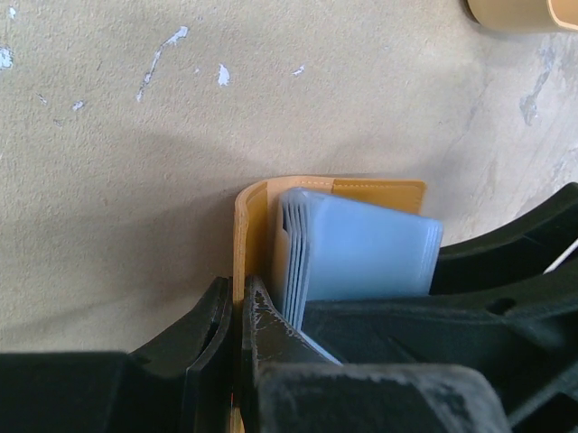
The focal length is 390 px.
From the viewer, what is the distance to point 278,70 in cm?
15.9

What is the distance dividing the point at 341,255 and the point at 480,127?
18.8 centimetres

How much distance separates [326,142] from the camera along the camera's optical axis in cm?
18.9

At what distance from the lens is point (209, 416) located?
0.207 ft

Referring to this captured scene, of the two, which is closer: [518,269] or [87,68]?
[87,68]

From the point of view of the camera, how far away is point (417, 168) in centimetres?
24.3

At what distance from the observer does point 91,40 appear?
11.4cm

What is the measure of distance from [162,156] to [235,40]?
51 millimetres

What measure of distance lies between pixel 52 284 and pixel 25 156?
45mm

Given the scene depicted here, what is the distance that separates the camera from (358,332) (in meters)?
0.145

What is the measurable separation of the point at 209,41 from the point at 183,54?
1.1 cm

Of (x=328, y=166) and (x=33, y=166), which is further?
(x=328, y=166)

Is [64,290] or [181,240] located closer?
[64,290]

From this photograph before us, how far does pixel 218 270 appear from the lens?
0.170 metres

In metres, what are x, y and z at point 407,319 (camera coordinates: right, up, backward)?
(0.042, -0.037, -0.140)

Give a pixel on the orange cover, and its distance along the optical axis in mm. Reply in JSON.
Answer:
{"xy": [251, 216], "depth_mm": 149}

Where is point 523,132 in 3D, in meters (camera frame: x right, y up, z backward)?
(0.185, 0.067, -0.320)

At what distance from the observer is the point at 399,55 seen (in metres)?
0.203
